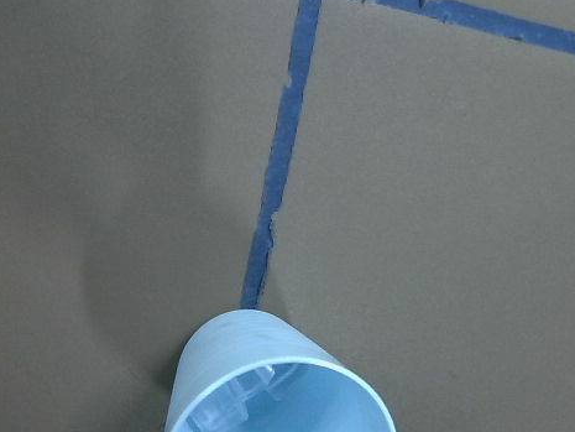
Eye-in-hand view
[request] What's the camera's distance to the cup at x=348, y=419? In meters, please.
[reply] It's about 0.214 m away.
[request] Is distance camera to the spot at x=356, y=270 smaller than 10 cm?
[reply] No.
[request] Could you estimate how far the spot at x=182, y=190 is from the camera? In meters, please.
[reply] Looks like 0.240 m.
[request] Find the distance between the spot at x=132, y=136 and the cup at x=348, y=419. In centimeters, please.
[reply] My estimate is 13.8 cm.
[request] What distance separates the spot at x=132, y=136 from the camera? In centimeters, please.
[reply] The depth is 23.3 cm.
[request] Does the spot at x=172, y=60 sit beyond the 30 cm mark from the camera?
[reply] No.
